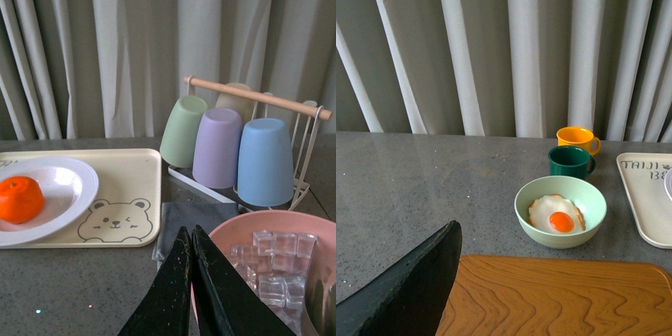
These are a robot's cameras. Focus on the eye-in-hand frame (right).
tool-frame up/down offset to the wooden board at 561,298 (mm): down: 211
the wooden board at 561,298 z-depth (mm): 314
